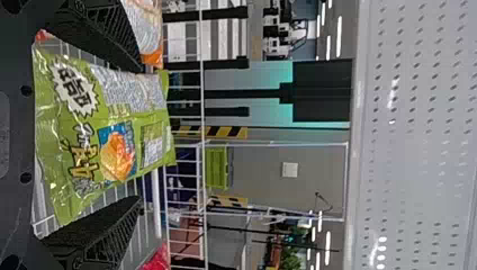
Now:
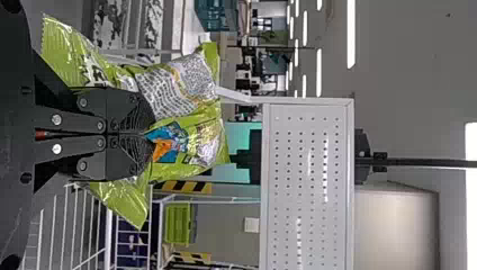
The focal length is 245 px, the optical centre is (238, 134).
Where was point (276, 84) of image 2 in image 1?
[306, 31]
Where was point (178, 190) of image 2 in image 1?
[212, 136]
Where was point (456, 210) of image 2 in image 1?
out of view
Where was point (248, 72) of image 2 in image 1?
[276, 17]
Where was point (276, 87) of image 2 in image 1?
[306, 34]
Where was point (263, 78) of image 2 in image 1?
[293, 24]
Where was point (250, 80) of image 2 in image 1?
[278, 26]
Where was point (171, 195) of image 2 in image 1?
[205, 140]
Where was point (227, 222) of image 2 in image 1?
[264, 167]
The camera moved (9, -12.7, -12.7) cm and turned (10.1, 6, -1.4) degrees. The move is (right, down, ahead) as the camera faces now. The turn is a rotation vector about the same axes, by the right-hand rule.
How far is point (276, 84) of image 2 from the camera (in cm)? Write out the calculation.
In image 1: (306, 31)
Lens distortion: small
Corrected for the turn = (306, 31) rotated by (-10.1, -6, 1.4) degrees = (278, 82)
Shift in x = 278 - 276 = 2 px, too small to triangulate
Estimated depth ≈ 891.6 cm
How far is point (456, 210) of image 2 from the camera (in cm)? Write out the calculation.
In image 1: out of view, so can't triangulate
Estimated depth ≈ 182.0 cm
